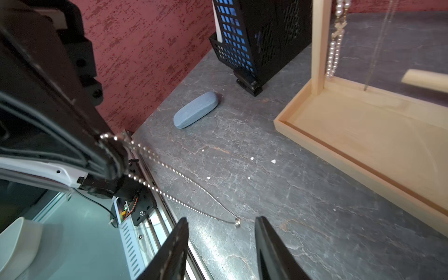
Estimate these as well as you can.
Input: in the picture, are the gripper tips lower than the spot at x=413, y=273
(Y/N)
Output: N.
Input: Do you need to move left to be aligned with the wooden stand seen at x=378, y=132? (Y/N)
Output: N
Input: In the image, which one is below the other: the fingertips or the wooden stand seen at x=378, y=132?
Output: The fingertips appear below the wooden stand seen at x=378, y=132 in the image.
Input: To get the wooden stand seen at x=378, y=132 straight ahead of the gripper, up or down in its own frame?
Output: You'd move down.
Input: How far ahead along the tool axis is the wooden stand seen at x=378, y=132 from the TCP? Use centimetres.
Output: 19.6 centimetres along the approach axis.
